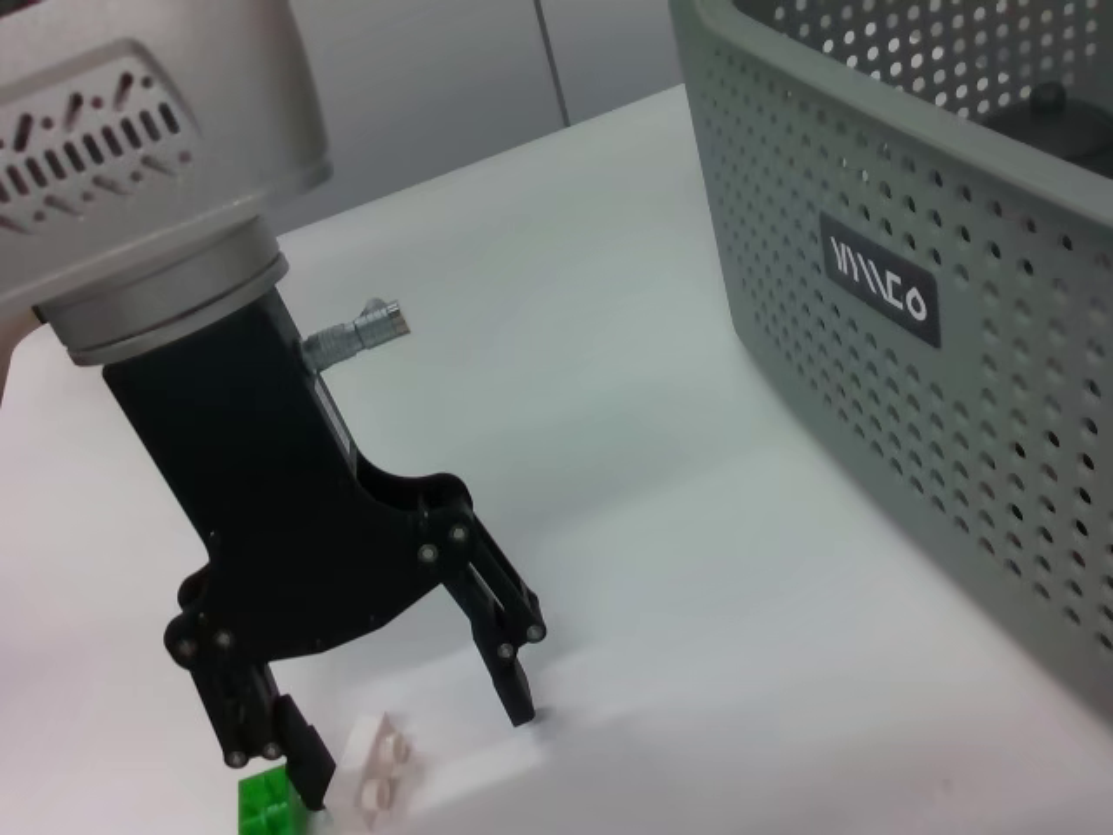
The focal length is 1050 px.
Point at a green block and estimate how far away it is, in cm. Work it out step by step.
Location: (270, 806)
Edges: (237, 800), (299, 800)
Span in the image = 299 - 237 = 62 px
Actual span ≈ 1.9 cm
Distance = focal length · actual span / span in the image = 1050 · 1.9 / 62 = 32.2 cm
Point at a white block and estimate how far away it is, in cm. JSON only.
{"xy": [385, 762], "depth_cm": 32.7}
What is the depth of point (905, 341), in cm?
29.3
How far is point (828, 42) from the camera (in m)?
0.447
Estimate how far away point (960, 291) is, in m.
0.259
